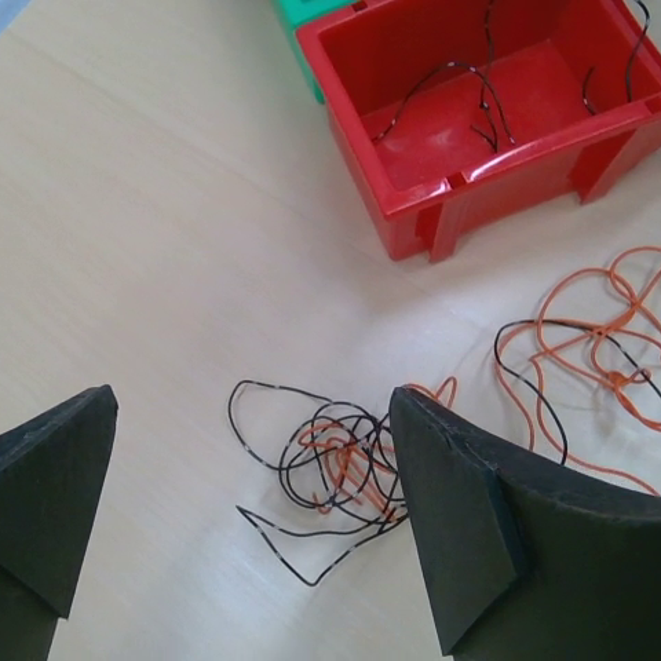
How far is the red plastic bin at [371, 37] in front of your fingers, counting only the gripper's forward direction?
8.7 inches.

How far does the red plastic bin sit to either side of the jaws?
2.3 inches to the right.

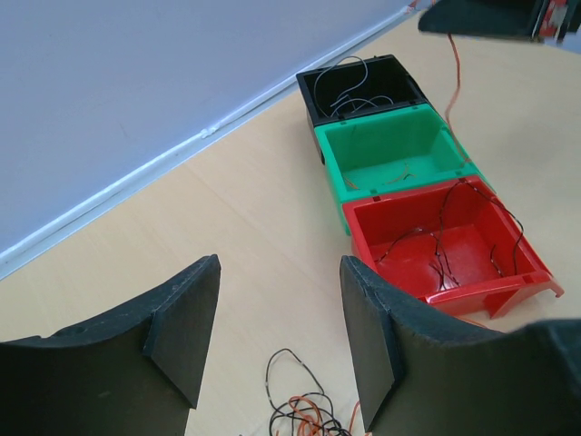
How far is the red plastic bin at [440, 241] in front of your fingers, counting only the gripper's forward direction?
6.0 inches.

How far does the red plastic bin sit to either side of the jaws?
6.8 inches to the right.

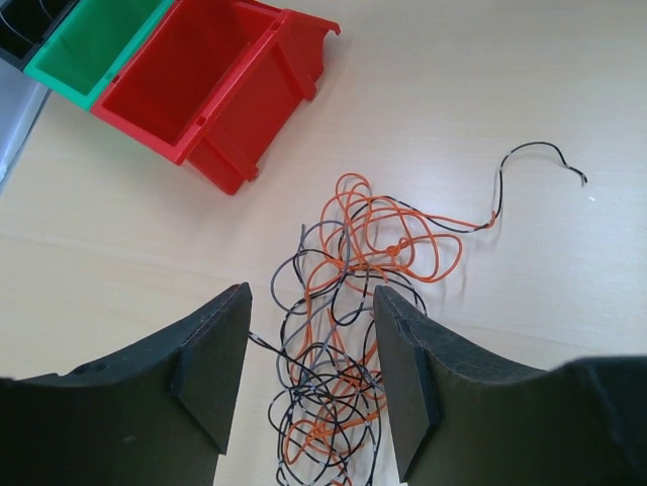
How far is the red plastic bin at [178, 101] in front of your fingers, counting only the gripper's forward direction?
9.8 inches.

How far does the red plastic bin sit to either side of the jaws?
5.1 inches to the left.

